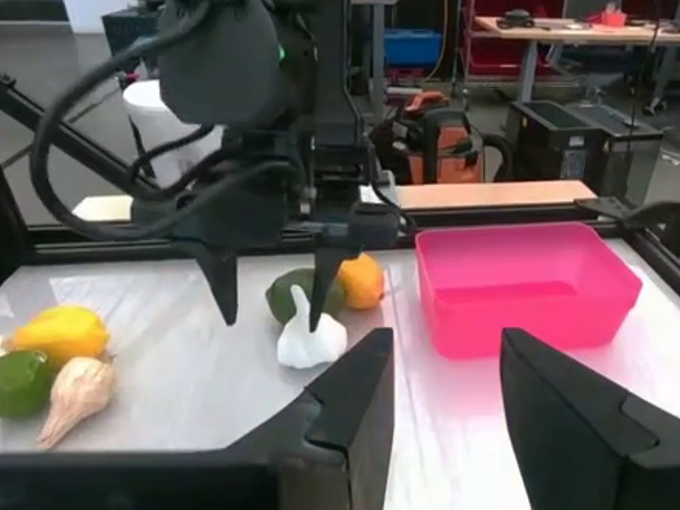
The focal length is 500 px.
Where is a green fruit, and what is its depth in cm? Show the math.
Location: (13, 383)
Edge pixels: (13, 352), (13, 417)
Size in pixels = 417 - 352 = 65 px
Actual size: about 4.8 cm
Depth = focal length * actual size / size in pixels = 500 * 4.8 / 65 = 36.9 cm
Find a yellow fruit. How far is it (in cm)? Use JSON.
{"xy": [64, 334], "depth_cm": 40.2}
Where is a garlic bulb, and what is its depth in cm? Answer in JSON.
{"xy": [84, 380], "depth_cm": 36.4}
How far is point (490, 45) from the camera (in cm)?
405.9
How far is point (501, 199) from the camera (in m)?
0.747
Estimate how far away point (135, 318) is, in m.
0.490
